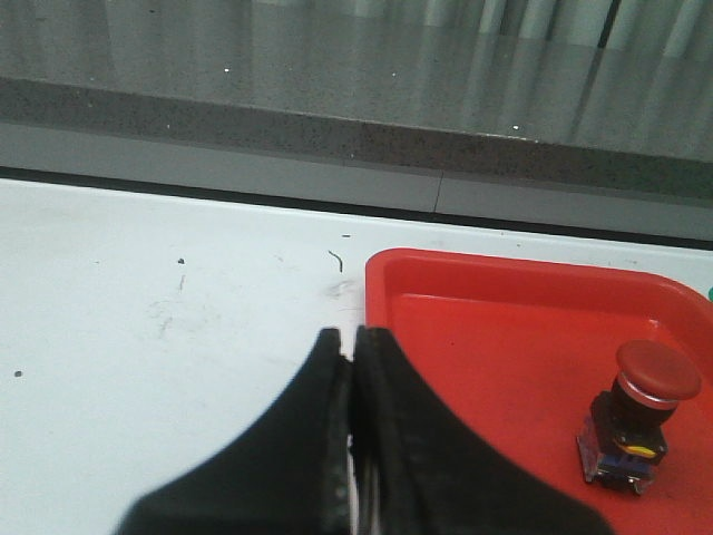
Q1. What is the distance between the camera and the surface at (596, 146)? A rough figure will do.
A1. 51 centimeters

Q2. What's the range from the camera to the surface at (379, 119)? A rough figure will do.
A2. 51 centimeters

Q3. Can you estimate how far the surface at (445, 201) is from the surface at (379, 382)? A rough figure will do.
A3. 47 centimeters

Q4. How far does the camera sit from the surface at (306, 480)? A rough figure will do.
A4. 7 centimeters

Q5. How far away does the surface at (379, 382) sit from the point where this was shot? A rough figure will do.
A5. 9 centimeters

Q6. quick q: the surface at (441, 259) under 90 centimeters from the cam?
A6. Yes

